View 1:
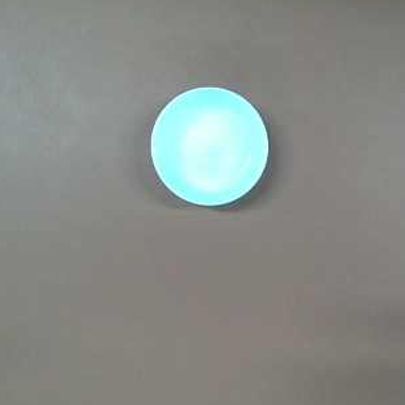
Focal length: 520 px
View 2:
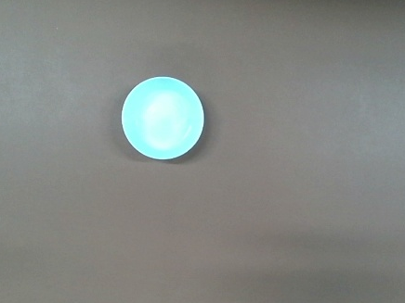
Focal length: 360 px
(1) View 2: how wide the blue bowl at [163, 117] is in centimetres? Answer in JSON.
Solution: {"answer_cm": 12.7}
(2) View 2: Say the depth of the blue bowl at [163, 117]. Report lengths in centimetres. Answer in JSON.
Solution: {"answer_cm": 56.5}
